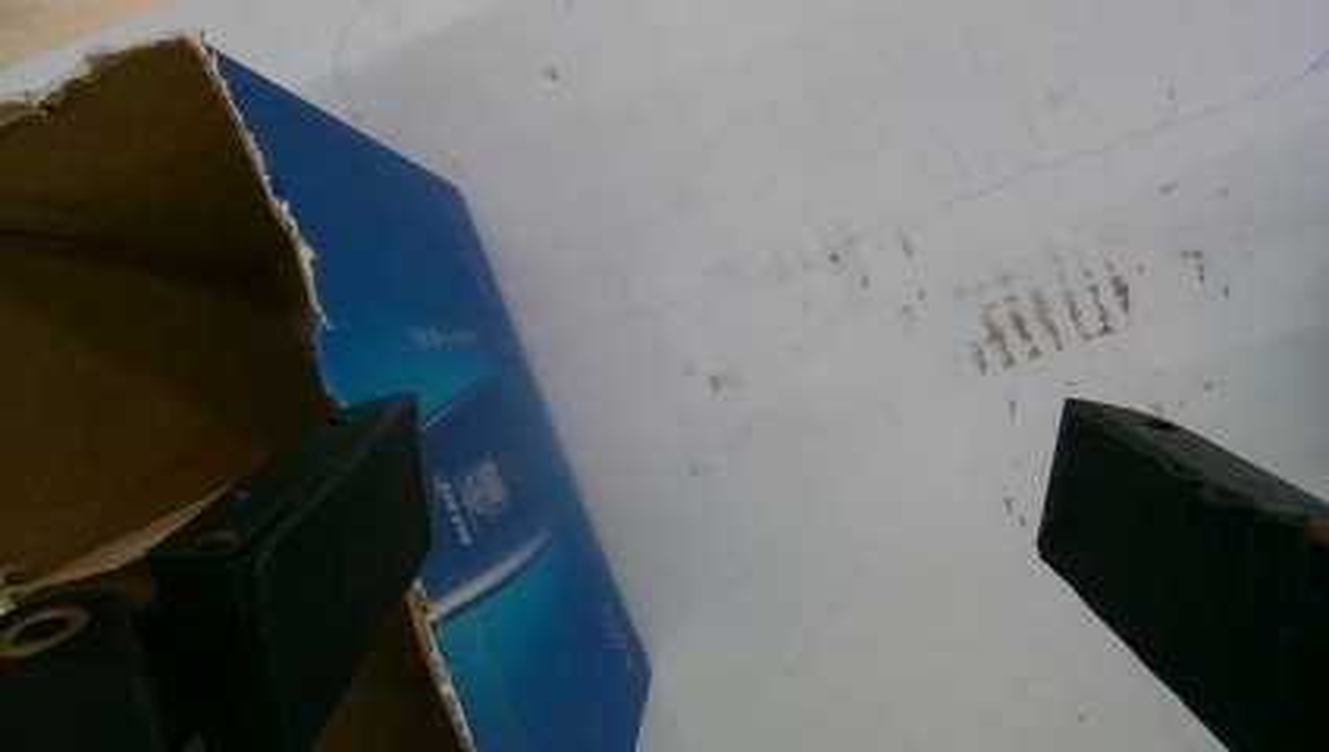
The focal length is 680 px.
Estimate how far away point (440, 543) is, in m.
0.176
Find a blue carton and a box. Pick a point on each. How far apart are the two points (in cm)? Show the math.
Blue carton: at (371, 261), depth ~ 19.3 cm
Box: at (246, 283), depth ~ 29.0 cm
Difference across the image ~ 9.6 cm
Depth difference = 29.0 - 19.3 = 9.7 cm
Straight-line distance = sqrt(difference across the image**2 + depth difference**2) = sqrt(9.6**2 + 9.7**2) = 13.6 cm
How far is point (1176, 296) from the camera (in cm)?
29.4
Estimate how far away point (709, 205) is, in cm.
30.3
